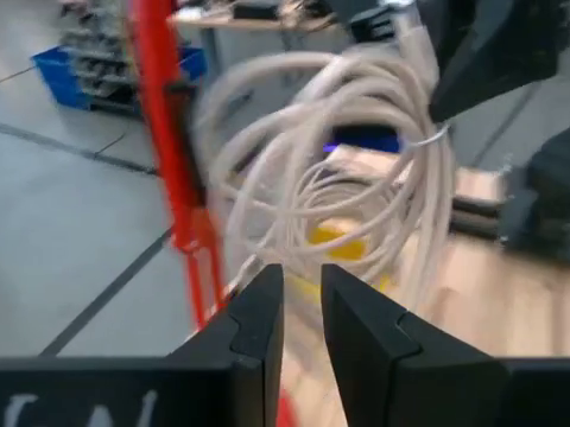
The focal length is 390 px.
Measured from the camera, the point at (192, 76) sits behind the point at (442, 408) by 3.26m.
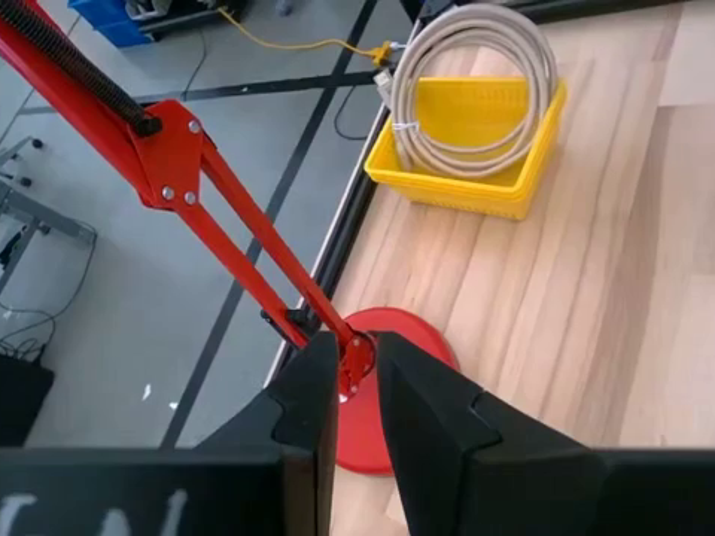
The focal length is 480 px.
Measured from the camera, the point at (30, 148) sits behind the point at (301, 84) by 1.28m.
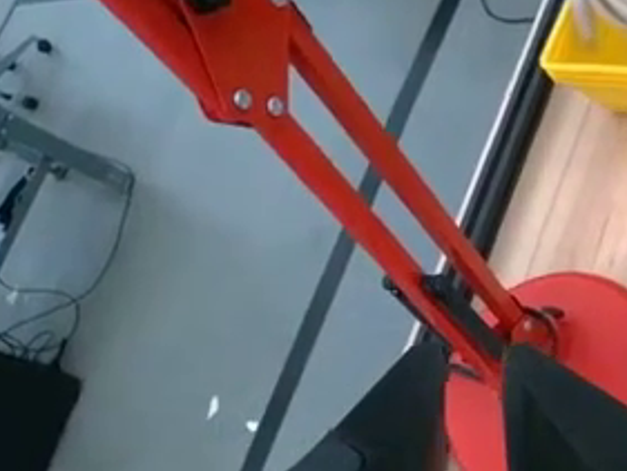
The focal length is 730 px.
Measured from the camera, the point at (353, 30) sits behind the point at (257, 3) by 1.97m.
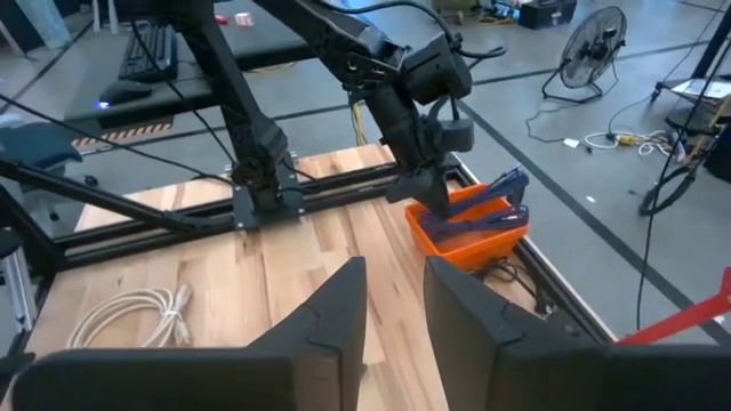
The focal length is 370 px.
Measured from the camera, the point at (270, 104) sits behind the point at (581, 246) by 1.24m.
